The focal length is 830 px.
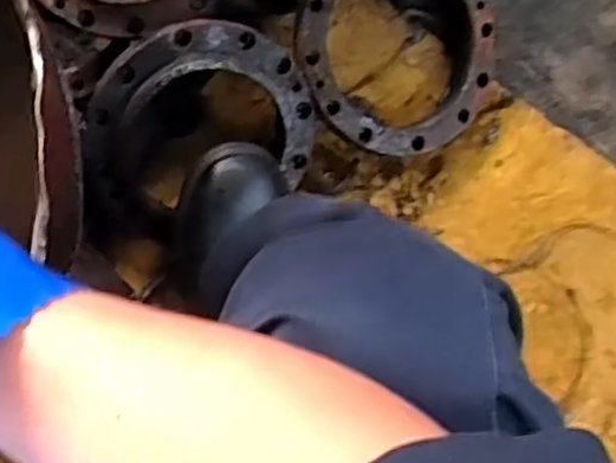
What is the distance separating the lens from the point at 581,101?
90.1 cm

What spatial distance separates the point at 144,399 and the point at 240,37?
50.9 centimetres

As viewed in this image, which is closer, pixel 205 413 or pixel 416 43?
pixel 205 413

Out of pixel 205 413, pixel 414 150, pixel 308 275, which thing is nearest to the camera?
pixel 205 413

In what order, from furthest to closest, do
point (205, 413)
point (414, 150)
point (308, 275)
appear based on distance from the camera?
point (414, 150) > point (308, 275) > point (205, 413)

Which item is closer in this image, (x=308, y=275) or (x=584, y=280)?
(x=308, y=275)

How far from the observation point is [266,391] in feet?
0.783

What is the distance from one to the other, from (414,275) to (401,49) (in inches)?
22.58

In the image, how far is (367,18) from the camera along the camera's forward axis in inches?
32.84

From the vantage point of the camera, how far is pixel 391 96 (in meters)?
0.832

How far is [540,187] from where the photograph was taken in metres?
0.859

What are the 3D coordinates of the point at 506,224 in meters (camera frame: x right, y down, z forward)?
(0.194, -0.007, 0.848)

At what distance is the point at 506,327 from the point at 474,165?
1.830 ft

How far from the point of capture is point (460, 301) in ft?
0.973

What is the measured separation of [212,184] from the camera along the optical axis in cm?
68.4

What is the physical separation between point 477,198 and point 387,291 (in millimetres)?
573

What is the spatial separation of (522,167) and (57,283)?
671 mm

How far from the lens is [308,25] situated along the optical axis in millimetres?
741

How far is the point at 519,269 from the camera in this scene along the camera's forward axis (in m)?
0.845

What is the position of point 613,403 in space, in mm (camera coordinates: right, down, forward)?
(302, 171, 873)

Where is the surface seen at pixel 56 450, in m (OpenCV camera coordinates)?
(-0.076, 0.066, 0.245)

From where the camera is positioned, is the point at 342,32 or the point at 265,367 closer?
the point at 265,367

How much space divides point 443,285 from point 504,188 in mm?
575
